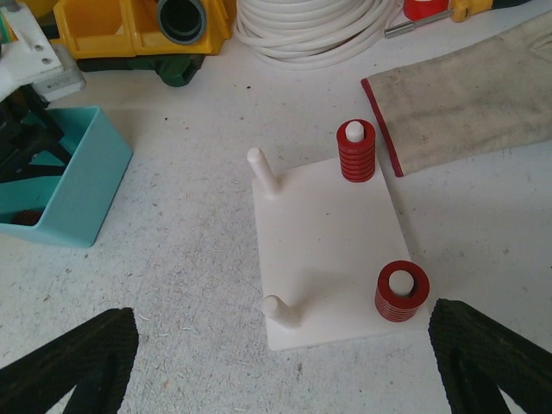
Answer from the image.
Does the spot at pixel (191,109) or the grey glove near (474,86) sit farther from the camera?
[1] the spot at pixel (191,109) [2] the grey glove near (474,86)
1
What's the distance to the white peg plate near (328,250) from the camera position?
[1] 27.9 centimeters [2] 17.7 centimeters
1
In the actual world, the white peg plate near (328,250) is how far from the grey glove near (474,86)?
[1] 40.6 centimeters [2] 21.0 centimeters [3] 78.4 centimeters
2
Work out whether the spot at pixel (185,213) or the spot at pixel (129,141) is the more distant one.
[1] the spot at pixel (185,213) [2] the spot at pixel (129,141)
2
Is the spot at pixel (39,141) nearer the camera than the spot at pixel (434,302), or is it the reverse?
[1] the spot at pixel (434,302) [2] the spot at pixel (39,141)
1
